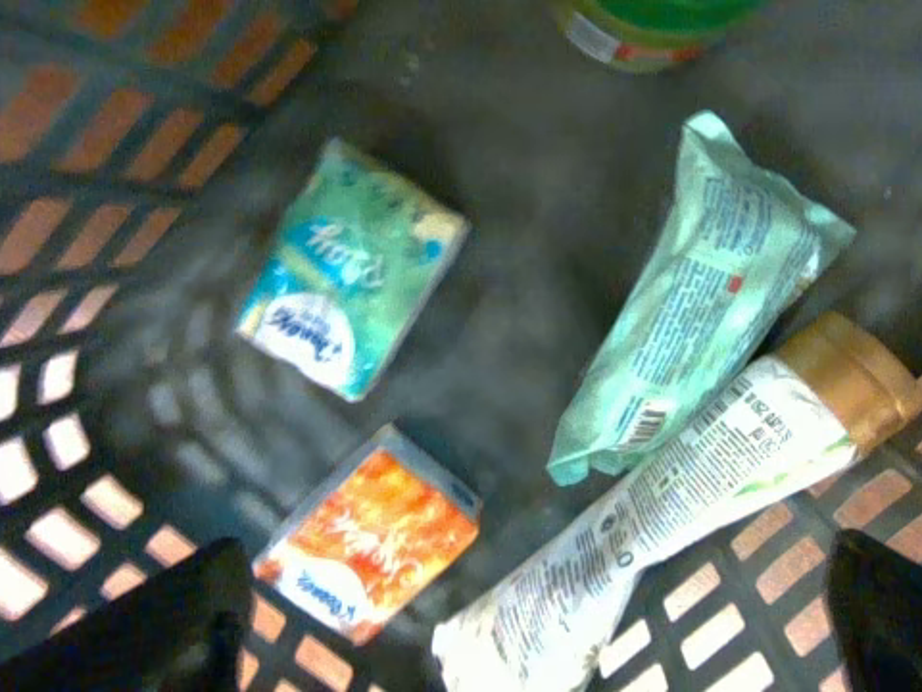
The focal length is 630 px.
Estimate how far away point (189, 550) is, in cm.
24.2
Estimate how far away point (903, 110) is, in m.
0.22
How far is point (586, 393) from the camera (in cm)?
20.7
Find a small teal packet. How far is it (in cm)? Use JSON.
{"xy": [369, 237], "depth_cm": 20.4}
